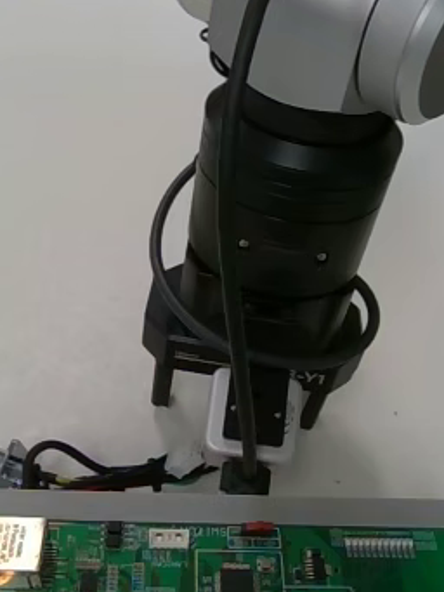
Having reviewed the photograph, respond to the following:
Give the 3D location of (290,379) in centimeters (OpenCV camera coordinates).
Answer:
(3.1, 3.9, 31.4)

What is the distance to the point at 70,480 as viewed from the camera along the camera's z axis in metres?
0.393

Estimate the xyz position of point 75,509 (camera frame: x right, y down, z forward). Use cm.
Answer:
(-4.5, 6.6, 20.6)

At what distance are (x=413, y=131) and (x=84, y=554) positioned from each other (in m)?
0.587

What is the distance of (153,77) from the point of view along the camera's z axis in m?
0.713

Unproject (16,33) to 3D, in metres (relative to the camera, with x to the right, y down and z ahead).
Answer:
(-0.227, -0.288, 0.759)

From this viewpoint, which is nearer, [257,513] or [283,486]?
[257,513]

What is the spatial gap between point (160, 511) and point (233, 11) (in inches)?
7.30

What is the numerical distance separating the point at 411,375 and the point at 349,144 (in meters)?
0.230

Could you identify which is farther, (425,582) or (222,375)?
(222,375)

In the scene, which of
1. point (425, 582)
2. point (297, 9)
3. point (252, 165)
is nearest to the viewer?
point (425, 582)

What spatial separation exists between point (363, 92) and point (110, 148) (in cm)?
39.8

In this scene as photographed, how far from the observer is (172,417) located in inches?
16.66

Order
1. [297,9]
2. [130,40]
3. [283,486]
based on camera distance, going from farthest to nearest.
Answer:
[130,40], [283,486], [297,9]

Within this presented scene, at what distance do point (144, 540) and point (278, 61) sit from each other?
6.94 inches

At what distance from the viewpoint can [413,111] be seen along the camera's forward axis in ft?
0.820

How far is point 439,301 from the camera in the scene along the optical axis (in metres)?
0.516

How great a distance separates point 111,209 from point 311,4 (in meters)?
0.337

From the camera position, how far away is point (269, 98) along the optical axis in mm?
271

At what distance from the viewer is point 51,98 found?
2.192 ft

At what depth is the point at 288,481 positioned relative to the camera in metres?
0.403

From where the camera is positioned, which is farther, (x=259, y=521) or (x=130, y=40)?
(x=130, y=40)

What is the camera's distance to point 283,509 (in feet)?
0.693
